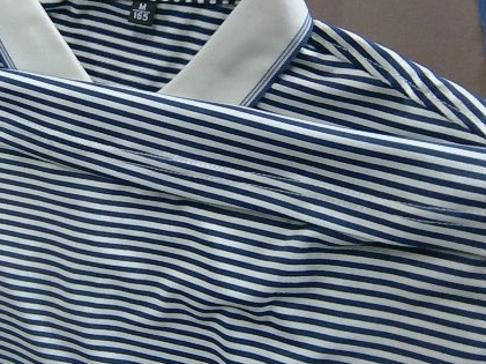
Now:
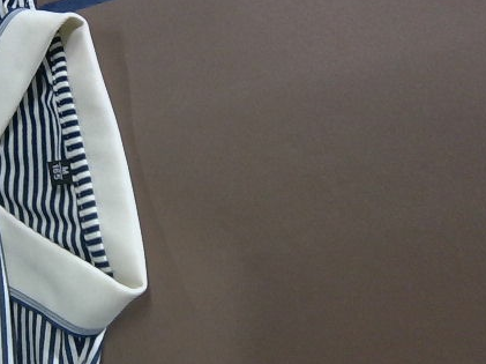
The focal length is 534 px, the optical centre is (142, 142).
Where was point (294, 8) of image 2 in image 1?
out of view
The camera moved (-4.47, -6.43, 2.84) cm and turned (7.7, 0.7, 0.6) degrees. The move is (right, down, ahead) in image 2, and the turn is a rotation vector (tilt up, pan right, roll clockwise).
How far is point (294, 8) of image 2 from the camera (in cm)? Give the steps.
Match in image 1: out of view, so can't triangulate
Depth ≈ 28.1 cm
